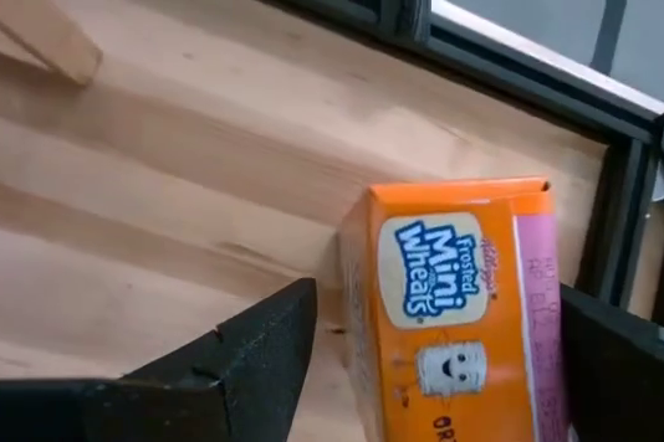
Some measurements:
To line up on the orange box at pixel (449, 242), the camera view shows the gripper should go up.
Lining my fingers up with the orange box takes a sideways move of 0.002 m right.
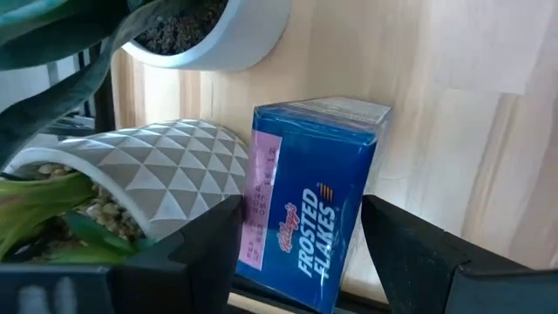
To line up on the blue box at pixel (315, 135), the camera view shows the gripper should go up.
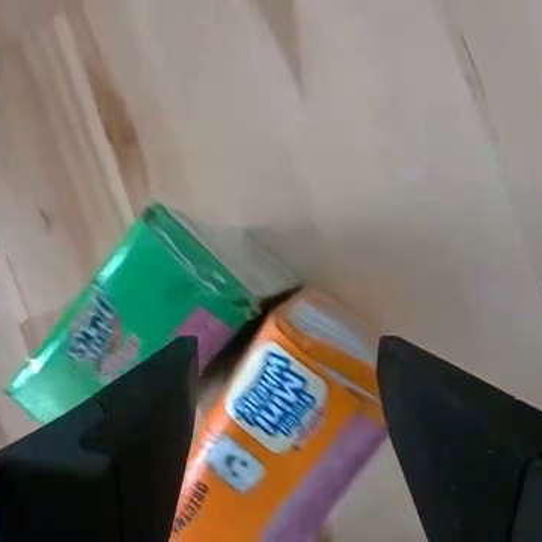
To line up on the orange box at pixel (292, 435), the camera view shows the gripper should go down.
